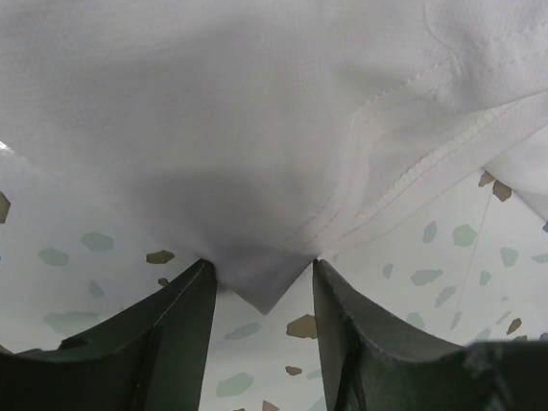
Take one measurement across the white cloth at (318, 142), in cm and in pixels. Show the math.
Physical size ≈ 15.9 cm
Edges: (4, 142), (521, 142)
Size in the image = 521 - 4 = 517 px
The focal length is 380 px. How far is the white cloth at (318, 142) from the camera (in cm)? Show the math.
Depth = focal length * physical size / size in the image = 380 * 15.9 / 517 = 11.7 cm
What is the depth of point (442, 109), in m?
0.121
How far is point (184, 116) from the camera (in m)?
0.106
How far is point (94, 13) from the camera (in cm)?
7.9
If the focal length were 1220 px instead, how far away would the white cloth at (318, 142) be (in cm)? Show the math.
Depth = focal length * physical size / size in the image = 1220 * 15.9 / 517 = 37.5 cm
